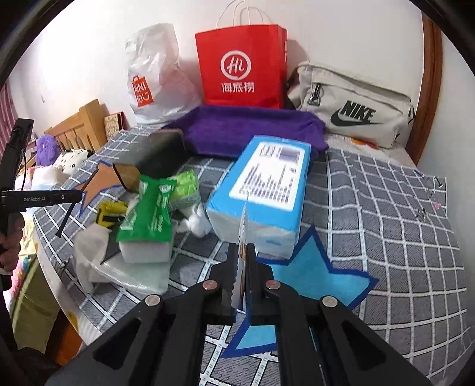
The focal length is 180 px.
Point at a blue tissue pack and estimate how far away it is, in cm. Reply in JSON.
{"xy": [267, 176], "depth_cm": 19.6}
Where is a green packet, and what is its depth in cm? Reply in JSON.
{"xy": [185, 194], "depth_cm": 22.9}
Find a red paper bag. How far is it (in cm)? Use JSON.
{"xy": [243, 61], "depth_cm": 36.4}
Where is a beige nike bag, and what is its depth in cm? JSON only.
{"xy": [353, 107], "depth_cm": 33.7}
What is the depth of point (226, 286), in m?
0.084
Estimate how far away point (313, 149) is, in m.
0.260
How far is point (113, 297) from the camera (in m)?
0.155
